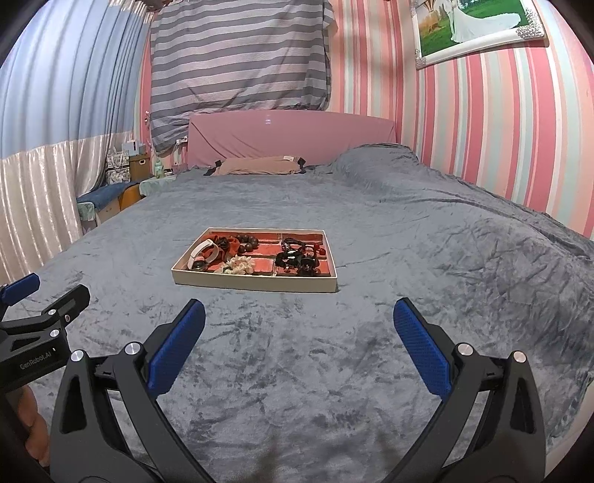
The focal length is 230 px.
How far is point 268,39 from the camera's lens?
1.52m

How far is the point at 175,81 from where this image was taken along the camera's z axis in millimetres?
1606

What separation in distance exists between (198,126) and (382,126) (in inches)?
69.60

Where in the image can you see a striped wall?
(501, 112)

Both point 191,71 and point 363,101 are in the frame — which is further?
point 363,101

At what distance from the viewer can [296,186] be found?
50.04 inches

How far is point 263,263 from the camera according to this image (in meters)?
0.52

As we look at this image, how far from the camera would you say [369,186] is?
3.758 ft

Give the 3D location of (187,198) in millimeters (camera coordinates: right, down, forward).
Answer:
(-542, -187, 1038)

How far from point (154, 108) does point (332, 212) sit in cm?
213.4

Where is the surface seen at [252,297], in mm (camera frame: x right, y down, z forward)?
(-81, 112, 406)

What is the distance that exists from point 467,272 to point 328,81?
6.758 ft

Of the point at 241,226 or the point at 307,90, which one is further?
the point at 307,90

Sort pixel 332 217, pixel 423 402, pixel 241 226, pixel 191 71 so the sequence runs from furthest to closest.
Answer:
pixel 191 71
pixel 332 217
pixel 241 226
pixel 423 402

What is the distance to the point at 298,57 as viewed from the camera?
63.94 inches

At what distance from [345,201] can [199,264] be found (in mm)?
749

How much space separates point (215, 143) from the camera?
190.9cm

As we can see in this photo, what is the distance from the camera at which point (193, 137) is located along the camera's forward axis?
1.88m
